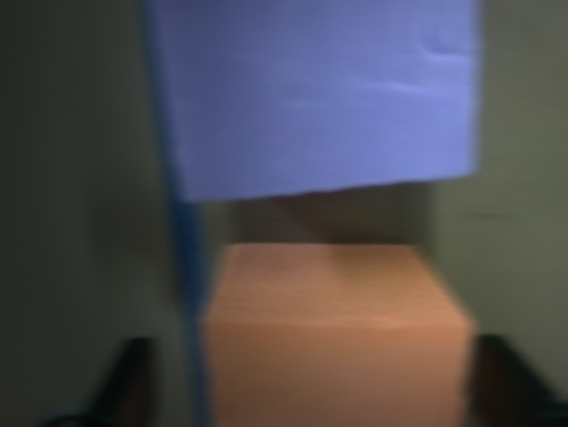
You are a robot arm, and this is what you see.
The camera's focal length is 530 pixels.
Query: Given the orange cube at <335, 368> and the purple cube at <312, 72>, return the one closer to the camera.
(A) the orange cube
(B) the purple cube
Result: (B) the purple cube
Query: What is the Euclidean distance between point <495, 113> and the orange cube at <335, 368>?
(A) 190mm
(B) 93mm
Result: (B) 93mm
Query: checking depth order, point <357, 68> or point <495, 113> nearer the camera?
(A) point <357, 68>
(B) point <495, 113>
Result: (A) point <357, 68>
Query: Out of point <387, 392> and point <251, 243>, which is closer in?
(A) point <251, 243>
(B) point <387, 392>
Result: (B) point <387, 392>
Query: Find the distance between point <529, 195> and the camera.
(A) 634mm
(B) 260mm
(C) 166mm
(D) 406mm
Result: (C) 166mm
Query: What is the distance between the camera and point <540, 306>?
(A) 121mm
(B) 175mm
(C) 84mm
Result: (B) 175mm
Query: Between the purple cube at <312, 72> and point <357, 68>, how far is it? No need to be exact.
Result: 8mm.
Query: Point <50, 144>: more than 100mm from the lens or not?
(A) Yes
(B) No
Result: (A) Yes
